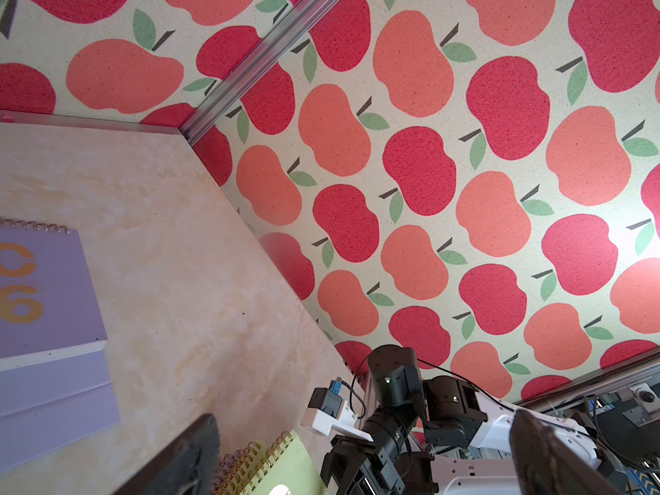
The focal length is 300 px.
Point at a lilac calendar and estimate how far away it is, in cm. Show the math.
Pixel: (20, 306)
Opposite edges: (25, 223), (25, 365)
Apparent size = 365 - 223 = 142 px
Physical size ≈ 14.3 cm
Distance = focal length * physical size / apparent size = 300 * 14.3 / 142 = 30.2 cm
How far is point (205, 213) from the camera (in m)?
0.573
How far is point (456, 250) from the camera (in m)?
0.694
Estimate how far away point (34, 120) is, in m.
0.395
